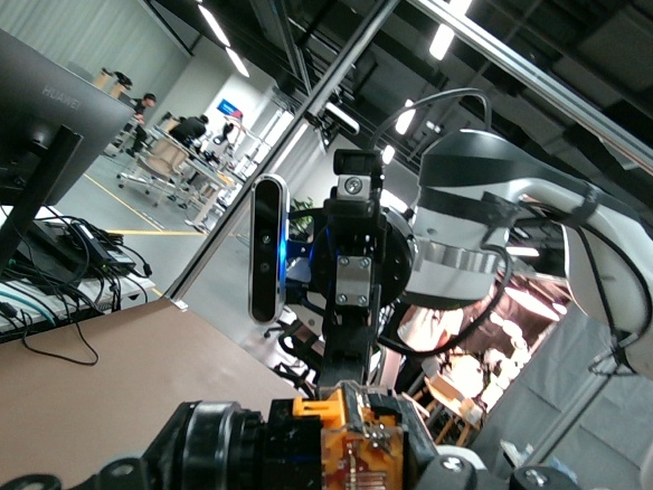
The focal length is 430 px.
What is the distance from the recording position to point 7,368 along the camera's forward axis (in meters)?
0.68

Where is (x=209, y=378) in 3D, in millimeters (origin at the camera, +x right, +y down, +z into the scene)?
(-295, 337, 1082)

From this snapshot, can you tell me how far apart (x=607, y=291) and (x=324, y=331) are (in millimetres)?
338

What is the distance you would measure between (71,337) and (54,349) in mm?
70

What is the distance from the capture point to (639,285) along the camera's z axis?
0.43 m

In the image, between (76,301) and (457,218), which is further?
(76,301)

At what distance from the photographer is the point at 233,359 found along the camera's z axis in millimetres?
1282

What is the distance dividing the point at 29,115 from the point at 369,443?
941mm

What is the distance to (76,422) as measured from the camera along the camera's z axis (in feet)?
2.20

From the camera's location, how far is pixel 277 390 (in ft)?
4.23

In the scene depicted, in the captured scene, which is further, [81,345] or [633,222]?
[81,345]

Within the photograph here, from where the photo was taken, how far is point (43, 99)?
0.81 metres

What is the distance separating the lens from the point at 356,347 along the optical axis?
278 millimetres

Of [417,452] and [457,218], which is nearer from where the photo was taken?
[417,452]

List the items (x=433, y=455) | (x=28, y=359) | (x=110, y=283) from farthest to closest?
(x=110, y=283), (x=28, y=359), (x=433, y=455)

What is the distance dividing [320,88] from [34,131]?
0.78m

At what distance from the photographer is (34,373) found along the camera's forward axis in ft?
2.32

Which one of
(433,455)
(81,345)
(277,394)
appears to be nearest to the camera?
(433,455)

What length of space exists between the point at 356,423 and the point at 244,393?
3.575 ft

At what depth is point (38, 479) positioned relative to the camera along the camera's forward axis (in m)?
0.10

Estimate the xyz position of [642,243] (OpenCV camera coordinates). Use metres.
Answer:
(0.317, -0.002, 0.432)

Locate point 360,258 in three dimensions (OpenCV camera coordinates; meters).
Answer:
(0.022, 0.009, 0.278)

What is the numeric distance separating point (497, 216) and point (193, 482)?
36.6 cm
